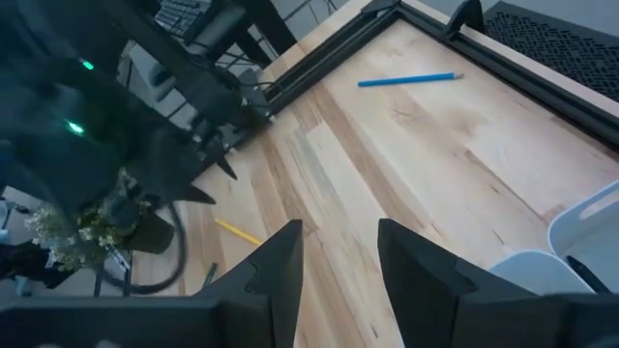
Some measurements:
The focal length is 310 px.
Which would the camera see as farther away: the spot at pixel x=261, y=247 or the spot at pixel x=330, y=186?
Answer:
In terms of distance to the camera, between the spot at pixel x=261, y=247 and the spot at pixel x=330, y=186 the larger belongs to the spot at pixel x=330, y=186.
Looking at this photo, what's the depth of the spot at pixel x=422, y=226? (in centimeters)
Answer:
The estimated depth of the spot at pixel x=422, y=226 from the camera is 37.8 centimeters.
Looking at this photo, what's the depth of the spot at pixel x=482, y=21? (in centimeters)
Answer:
As far as I can tell, the spot at pixel x=482, y=21 is 49.0 centimeters from the camera.
